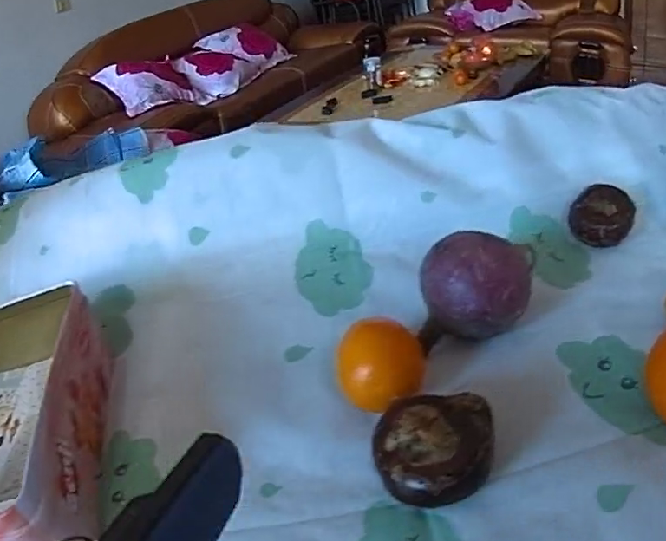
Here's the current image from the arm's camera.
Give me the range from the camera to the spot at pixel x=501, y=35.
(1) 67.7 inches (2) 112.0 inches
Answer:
2
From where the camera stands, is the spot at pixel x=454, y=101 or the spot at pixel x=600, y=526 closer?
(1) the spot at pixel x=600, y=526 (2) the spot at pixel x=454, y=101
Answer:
1
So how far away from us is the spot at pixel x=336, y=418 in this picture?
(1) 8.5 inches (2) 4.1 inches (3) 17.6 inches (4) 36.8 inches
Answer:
1
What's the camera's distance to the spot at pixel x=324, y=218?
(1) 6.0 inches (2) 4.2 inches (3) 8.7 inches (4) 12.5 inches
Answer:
4
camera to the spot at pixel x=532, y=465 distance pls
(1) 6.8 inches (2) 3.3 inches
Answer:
1
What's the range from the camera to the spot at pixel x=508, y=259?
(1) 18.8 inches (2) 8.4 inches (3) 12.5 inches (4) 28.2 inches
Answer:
2
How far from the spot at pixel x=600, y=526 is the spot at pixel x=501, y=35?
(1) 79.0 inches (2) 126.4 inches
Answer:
2
